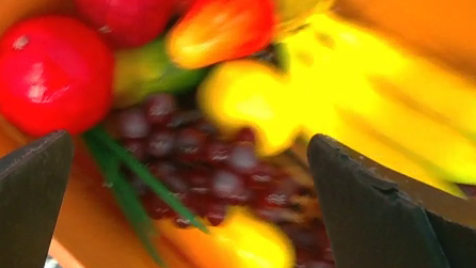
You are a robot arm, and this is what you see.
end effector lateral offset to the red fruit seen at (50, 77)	Left: 8.3 cm.
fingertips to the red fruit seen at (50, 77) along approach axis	7.9 cm.
